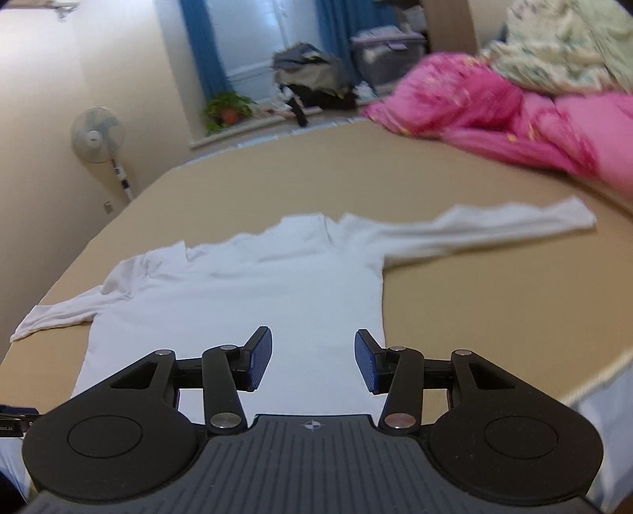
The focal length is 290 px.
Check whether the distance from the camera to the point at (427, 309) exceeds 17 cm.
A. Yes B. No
A

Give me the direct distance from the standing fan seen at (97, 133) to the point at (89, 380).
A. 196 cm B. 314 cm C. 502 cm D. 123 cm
A

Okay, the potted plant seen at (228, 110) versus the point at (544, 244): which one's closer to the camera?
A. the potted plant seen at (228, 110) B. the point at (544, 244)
B

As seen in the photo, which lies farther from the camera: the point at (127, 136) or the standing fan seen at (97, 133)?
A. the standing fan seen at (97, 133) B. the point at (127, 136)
B

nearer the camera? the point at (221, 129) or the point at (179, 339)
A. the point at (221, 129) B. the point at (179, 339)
B

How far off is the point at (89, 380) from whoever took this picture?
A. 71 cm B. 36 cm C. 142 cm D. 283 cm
B

